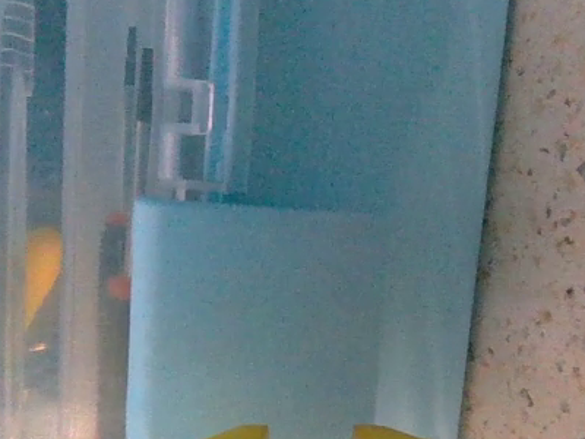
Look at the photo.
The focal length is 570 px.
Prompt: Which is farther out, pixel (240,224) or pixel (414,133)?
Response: Pixel (414,133).

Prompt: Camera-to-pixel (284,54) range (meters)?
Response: Somewhere near 0.120 meters.

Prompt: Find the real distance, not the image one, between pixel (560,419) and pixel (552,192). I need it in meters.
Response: Approximately 0.048 meters.

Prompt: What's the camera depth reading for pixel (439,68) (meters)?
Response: 0.135 meters or so.

